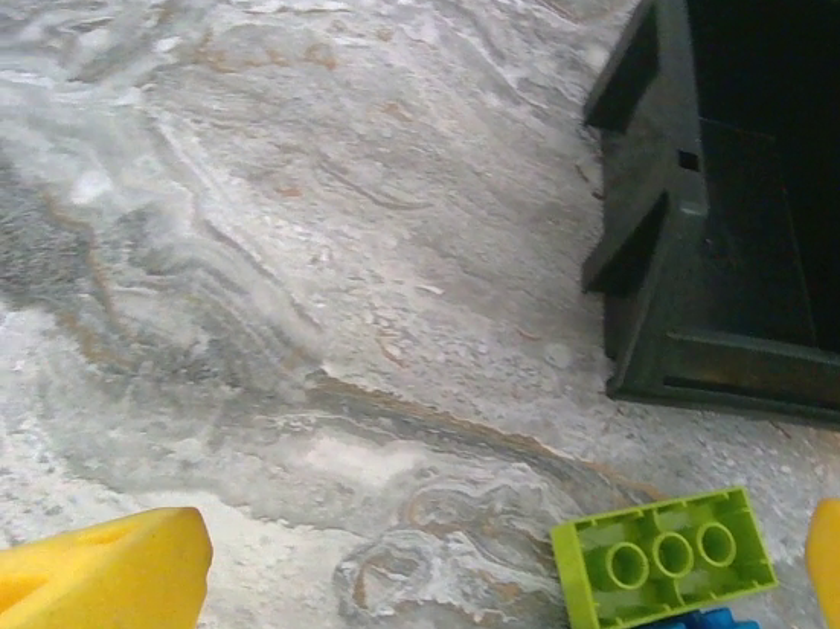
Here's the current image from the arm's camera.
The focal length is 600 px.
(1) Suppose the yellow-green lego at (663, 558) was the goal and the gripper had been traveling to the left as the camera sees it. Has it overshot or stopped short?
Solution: overshot
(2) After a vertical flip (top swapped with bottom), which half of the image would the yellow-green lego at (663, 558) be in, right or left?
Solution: right
